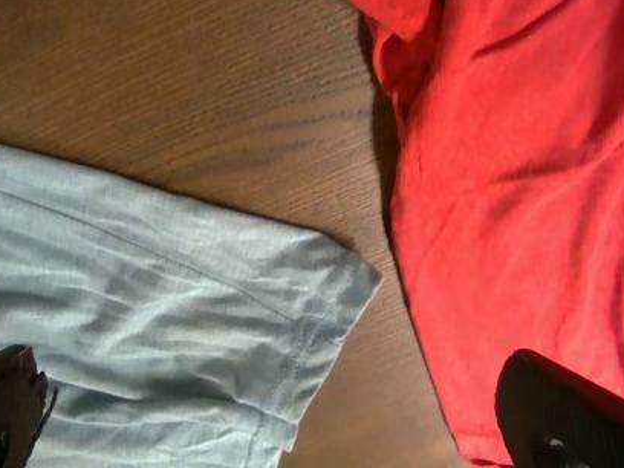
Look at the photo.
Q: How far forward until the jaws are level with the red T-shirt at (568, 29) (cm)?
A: 14.6
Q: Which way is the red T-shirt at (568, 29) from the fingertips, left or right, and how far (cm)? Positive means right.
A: +12.5
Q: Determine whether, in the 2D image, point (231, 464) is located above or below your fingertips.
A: below
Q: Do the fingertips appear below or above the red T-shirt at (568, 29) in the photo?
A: below
